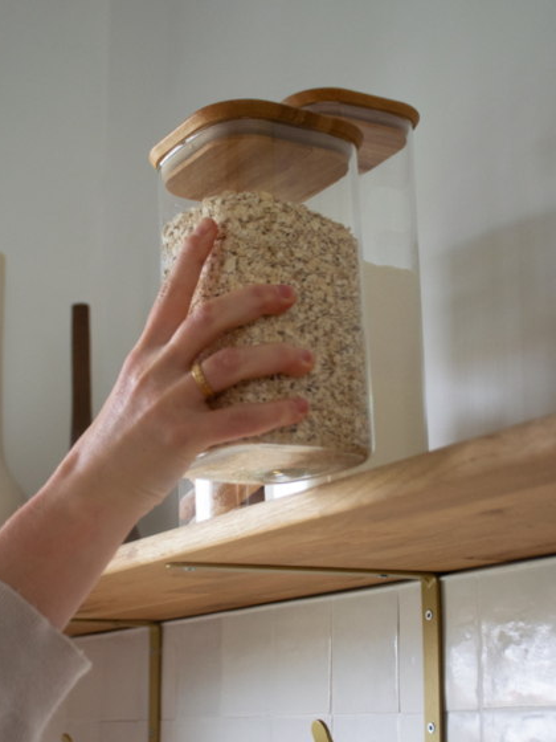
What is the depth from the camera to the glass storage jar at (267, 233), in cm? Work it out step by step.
Edge pixels: (227, 102), (259, 500)
Physical size across the view ≈ 24.2 cm
Apparent size = √((259 − 227)² + (500 − 102)²) = 399 px
Focal length ≈ 860 px
Distance = focal length × physical size / apparent size = 860 × 24.2 / 399 = 52.2 cm
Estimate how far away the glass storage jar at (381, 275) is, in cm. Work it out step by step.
Edge pixels: (341, 89), (425, 452)
Physical size across the view ≈ 28.0 cm
Apparent size = √((425 − 341)² + (452 − 89)²) = 373 px
Distance = focal length × physical size / apparent size = 860 × 28.0 / 373 = 64.6 cm
